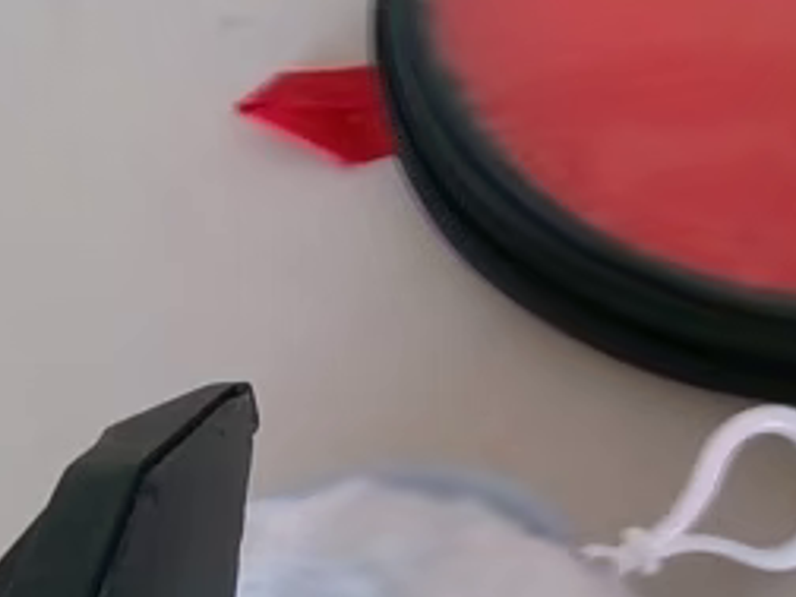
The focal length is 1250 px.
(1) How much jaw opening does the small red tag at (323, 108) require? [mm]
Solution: 26
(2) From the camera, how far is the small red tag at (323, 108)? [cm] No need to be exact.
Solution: 25
